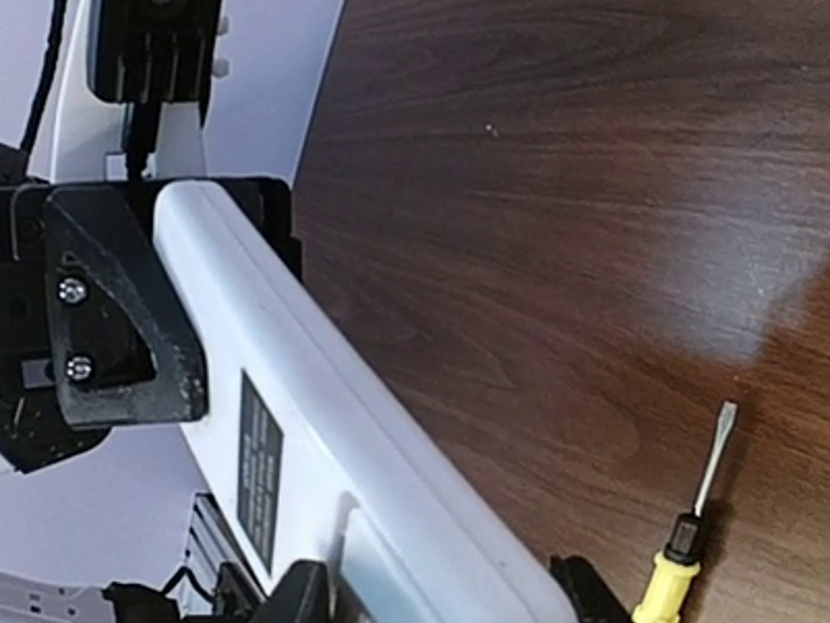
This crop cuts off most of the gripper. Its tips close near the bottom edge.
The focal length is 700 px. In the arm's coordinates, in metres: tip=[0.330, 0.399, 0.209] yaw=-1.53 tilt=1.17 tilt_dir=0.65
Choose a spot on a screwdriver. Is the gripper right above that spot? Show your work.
Screwdriver: pixel (677, 561)
Where the gripper would land: (439, 593)
Offset right in the image ≈ -0.082 m, ignoring height (the point only appears right of the landing spot because of the viewpoint)
Offset up in the image ≈ -0.011 m, ignoring height (the point only appears above the landing spot because of the viewpoint)
Image right, in the arm's axes = (cos(yaw), sin(yaw)) = (cos(-1.53), sin(-1.53)) = (0.041, -0.999)
Image up, in the arm's axes = (-sin(yaw), cos(yaw)) = (0.999, 0.041)
Move = offset right × image right + offset up × image up = -0.082 × (0.041, -0.999) + (-0.011) × (0.999, 0.041) = (-0.014, 0.081) m
New position = tip + move = (0.330, 0.399) + (-0.014, 0.081) = (0.316, 0.480) m
Distance to move = √((-0.014)² + 0.081²) = 0.082 m
Lined up (within 0.02 m)? 0.082 ≥ 0.02, so no
